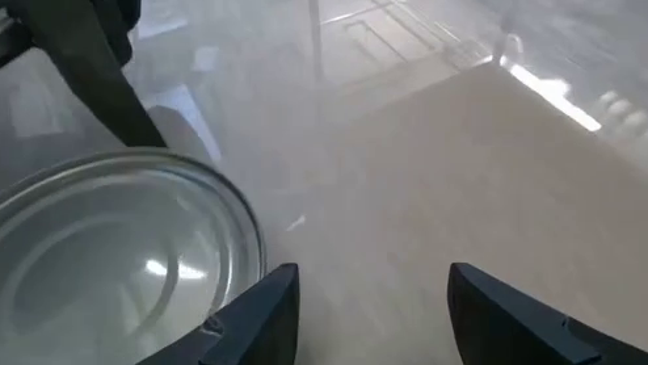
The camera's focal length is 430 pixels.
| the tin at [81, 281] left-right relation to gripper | left |
